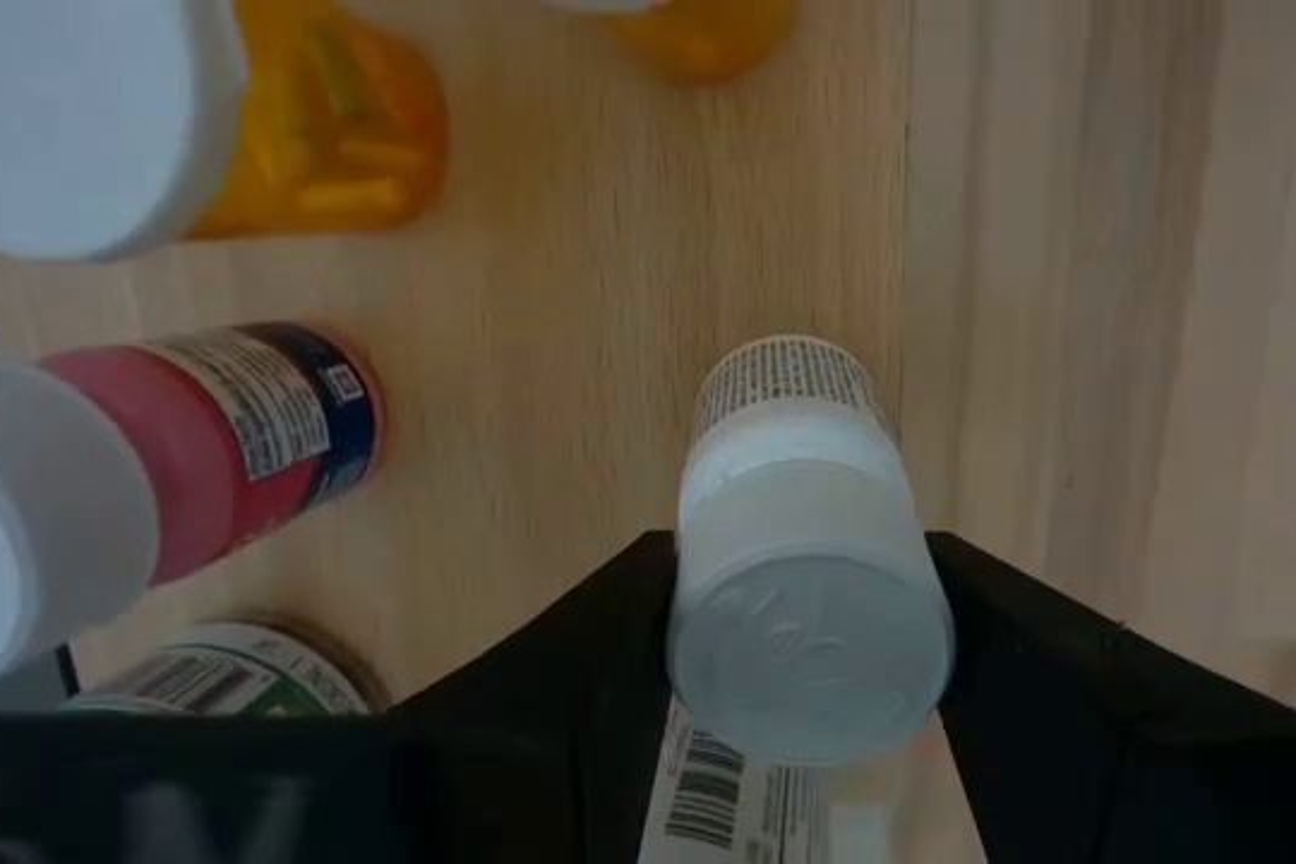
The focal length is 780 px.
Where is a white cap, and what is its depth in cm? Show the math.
Position in the image: (63, 536)
Endpoints: (61, 382), (61, 642)
Size in the image = 642 - 382 = 260 px
Physical size ~ 3.2 cm
Depth = focal length * physical size / size in the image = 780 * 3.2 / 260 = 9.6 cm
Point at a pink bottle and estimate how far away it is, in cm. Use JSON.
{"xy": [152, 447], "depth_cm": 10.5}
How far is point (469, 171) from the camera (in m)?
0.146
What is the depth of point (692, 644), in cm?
8.7
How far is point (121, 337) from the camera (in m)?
0.162
